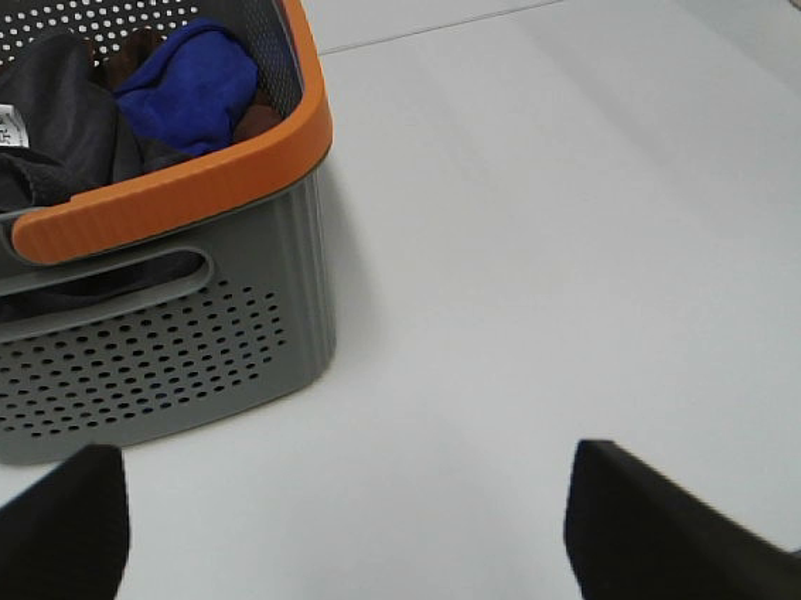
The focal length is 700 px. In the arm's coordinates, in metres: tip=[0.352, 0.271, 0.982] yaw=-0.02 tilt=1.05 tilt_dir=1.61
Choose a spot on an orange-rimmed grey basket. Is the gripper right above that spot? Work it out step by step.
Orange-rimmed grey basket: at (179, 198)
Spot straight below the gripper: below the image
Gap right in the image: about -0.073 m
Gap up in the image: about 0.164 m
Image right, in the arm's axes = (cos(yaw), sin(yaw)) = (cos(-0.02), sin(-0.02)) = (1.000, -0.020)
Image up, in the arm's axes = (-sin(yaw), cos(yaw)) = (0.020, 1.000)
Move = gap right * image right + gap up * image up = -0.073 * (1.000, -0.020) + 0.164 * (0.020, 1.000) = (-0.070, 0.165) m
Target = tip + move = (0.352, 0.271) + (-0.070, 0.165) = (0.282, 0.436) m
Length of the move = sqrt((-0.070)^2 + 0.165^2) = 0.179 m
Lined up (within 0.02 m)? 0.179 >= 0.02, so no
